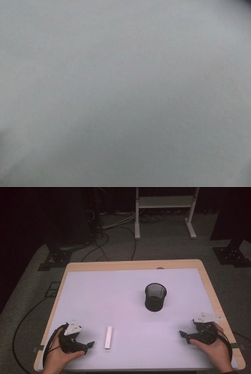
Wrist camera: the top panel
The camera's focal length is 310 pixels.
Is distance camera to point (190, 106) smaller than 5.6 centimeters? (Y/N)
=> N
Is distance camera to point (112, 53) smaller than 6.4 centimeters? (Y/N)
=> N
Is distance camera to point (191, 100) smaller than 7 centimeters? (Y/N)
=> N
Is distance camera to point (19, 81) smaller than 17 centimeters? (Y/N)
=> Y
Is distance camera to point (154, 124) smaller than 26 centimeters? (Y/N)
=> Y
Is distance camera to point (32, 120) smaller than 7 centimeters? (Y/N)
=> N
